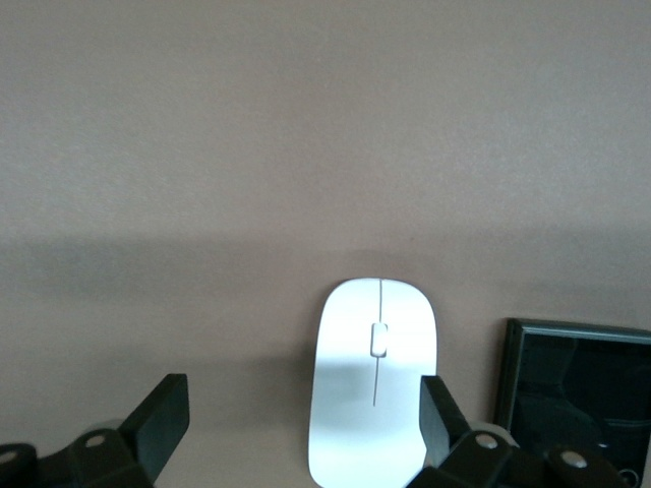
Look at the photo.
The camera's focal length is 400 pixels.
Right now, the mouse located at (376, 341) is 42 mm from the gripper tips.
